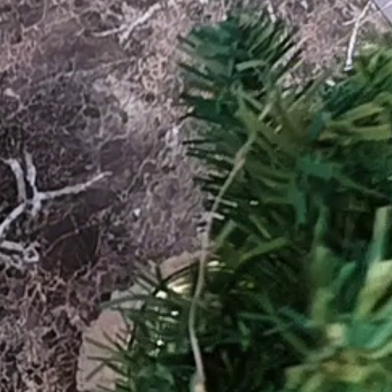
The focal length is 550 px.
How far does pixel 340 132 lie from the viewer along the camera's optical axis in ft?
0.384

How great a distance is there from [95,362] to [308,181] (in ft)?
0.636

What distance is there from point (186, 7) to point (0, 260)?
0.715 feet

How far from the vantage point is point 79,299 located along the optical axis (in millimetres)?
276

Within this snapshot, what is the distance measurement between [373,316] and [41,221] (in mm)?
224

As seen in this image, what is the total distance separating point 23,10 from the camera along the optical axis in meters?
0.302

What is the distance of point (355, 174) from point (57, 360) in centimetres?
19.9

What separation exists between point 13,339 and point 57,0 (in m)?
0.199

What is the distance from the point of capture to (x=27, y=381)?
249 mm

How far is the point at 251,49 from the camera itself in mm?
169

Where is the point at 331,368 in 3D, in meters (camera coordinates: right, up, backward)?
(0.020, -0.026, -0.079)

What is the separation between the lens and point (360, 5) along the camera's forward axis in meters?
0.500

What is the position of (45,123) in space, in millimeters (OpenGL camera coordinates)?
(-81, 39, -292)

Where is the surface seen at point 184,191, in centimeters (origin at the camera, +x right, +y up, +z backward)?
(-0.7, 0.3, -32.9)

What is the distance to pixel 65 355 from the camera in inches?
10.36

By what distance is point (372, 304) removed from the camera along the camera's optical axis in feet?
0.266

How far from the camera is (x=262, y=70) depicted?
0.166 m
